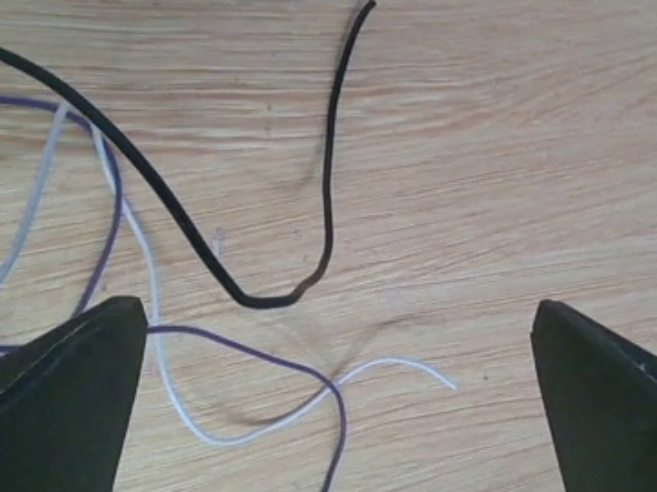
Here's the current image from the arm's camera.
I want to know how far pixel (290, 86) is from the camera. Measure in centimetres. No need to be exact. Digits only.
23
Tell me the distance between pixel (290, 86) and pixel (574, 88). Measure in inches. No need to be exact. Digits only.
5
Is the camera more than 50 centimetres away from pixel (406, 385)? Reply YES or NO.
NO
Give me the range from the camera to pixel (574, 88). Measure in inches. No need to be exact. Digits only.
11
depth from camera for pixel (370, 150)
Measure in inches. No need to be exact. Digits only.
10
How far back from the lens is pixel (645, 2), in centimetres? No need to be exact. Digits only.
30
